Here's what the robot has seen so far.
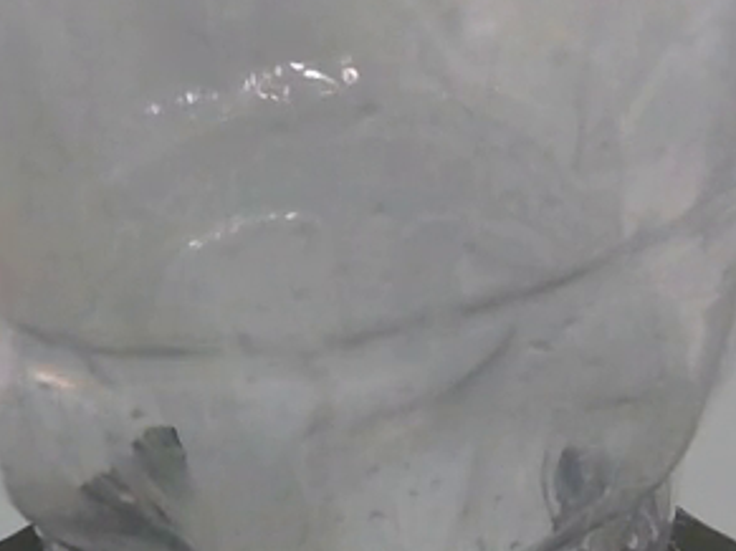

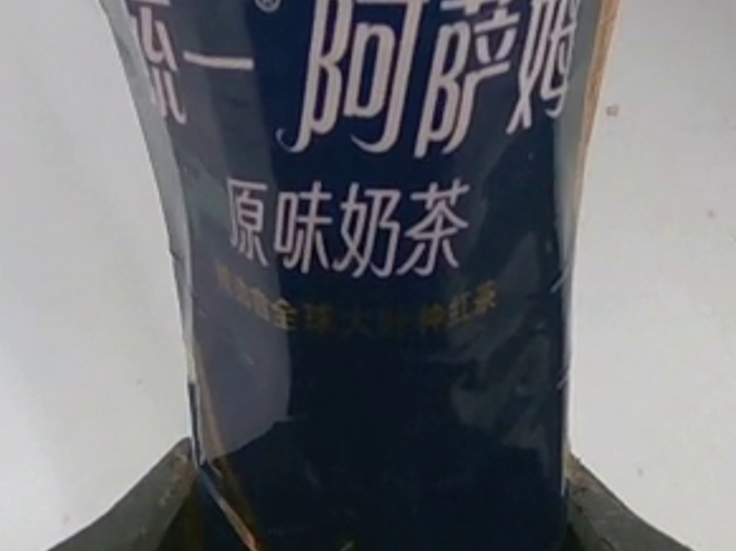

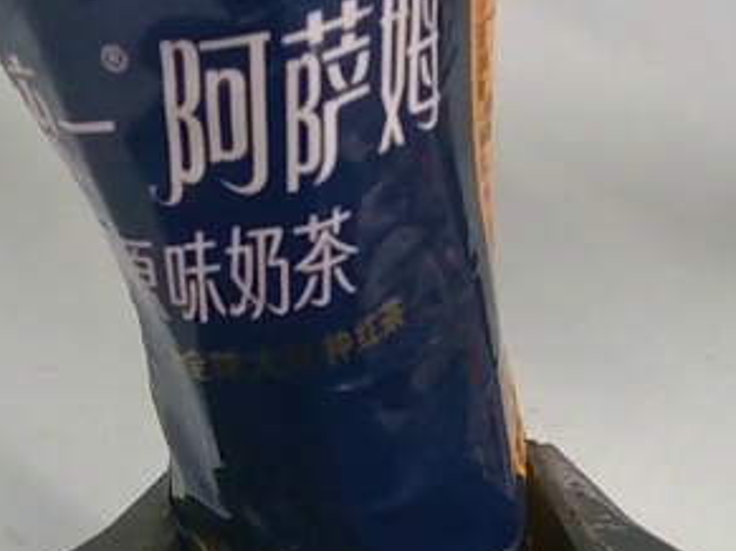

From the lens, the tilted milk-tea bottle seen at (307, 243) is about 84 millimeters away.
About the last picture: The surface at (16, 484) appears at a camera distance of 379 millimeters.
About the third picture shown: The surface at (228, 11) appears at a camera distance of 74 millimeters.
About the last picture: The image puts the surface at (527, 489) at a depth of 129 millimeters.
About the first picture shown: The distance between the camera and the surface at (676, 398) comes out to 309 millimeters.
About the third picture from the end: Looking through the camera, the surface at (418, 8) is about 312 millimeters away.
